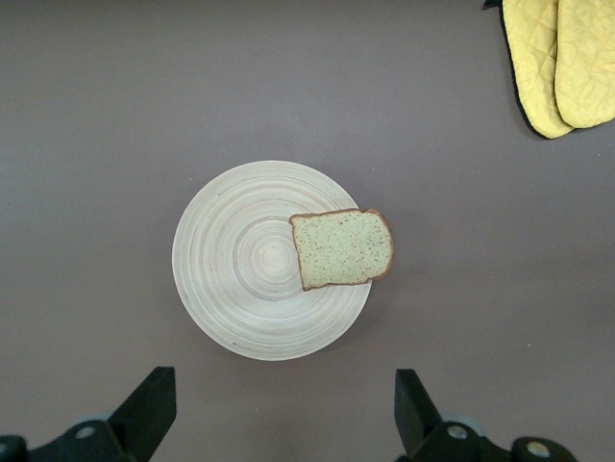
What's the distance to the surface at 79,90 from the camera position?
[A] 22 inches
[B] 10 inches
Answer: [A]
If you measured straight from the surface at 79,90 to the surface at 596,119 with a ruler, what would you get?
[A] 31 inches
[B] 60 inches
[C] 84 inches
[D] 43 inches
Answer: [A]
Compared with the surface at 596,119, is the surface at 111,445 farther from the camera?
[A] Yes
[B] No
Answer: [B]
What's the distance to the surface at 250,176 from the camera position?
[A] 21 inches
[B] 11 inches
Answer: [A]
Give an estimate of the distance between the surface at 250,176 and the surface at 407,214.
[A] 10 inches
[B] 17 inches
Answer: [A]
